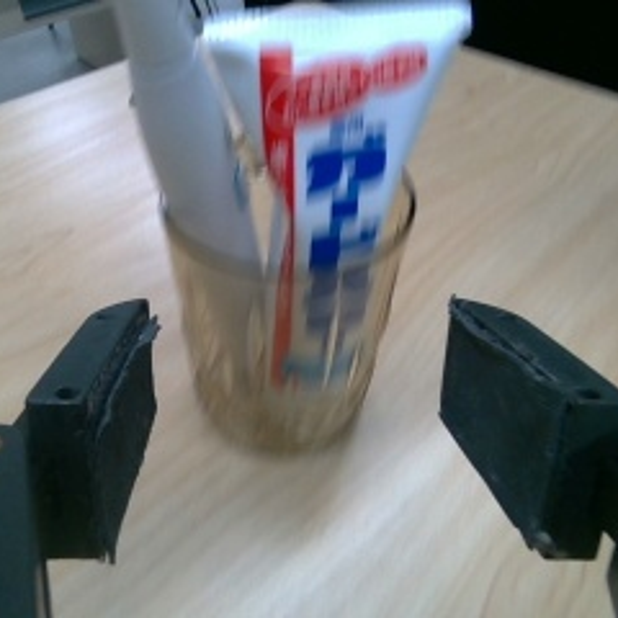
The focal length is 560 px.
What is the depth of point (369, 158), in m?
0.160
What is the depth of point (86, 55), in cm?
200.7
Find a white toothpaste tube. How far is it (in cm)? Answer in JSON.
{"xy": [333, 70], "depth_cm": 14.5}
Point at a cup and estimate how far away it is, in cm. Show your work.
Location: (281, 402)
Edges: (183, 336), (388, 310)
Size in pixels = √((388 − 183)² + (336 − 310)²) = 207 px
Real size ≈ 7.5 cm
Depth = focal length × real size / size in pixels = 560 × 7.5 / 207 = 20.3 cm
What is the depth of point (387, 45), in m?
0.147
